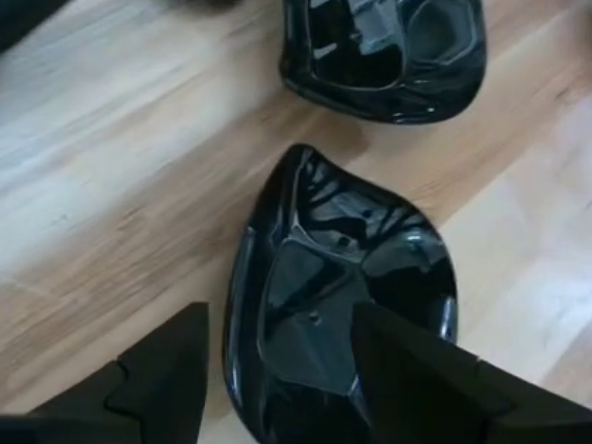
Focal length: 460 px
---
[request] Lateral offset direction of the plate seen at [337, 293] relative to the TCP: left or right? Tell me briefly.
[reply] Right, as far as I can tell.
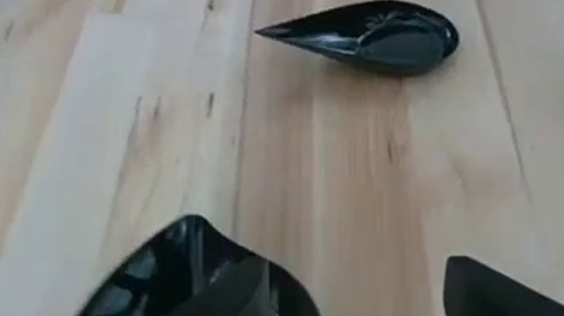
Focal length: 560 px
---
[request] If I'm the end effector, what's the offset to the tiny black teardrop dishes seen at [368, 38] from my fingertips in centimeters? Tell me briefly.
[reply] Looks like 1.8cm to the right, 3.3cm up and 18.6cm forward.
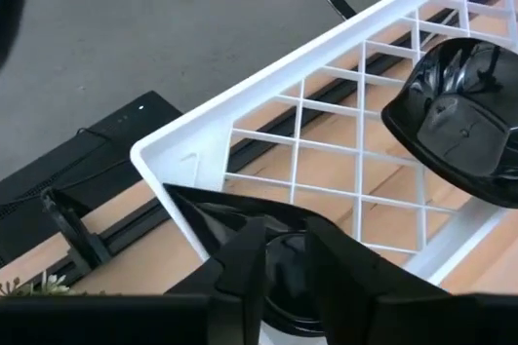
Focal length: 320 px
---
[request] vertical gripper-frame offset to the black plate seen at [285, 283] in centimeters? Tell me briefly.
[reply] Estimate: 2.6cm down.
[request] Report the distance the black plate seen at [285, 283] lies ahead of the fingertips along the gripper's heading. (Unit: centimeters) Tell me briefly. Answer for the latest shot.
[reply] 0.7cm or so.
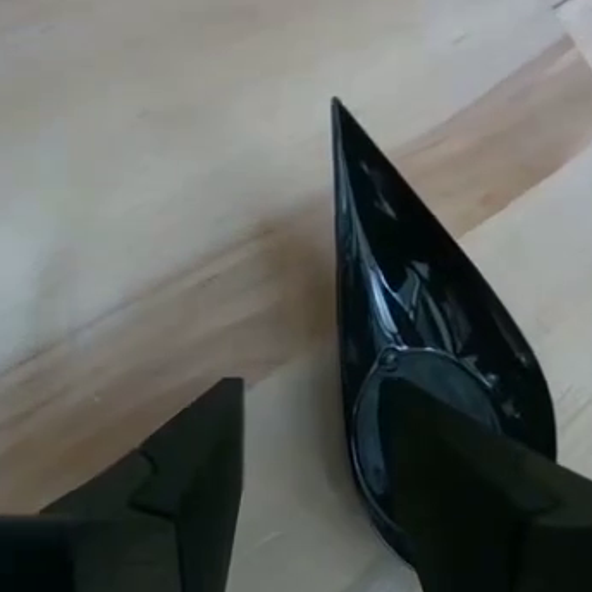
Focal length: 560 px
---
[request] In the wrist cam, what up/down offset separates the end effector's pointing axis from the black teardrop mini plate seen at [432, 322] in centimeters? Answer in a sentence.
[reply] I'd say 1.1cm up.
